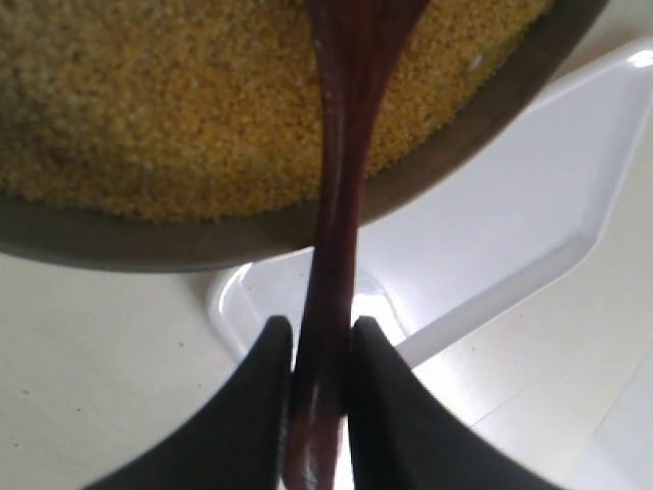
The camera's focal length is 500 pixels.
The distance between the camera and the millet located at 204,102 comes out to 3.7 inches.
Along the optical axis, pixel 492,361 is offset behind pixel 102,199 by 14.4 inches.
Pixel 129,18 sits 3.2 inches from the camera.
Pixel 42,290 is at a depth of 6.8 inches.
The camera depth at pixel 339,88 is 3.9 inches.
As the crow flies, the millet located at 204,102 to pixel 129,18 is 0.7 inches.
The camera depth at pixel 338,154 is 4.0 inches.
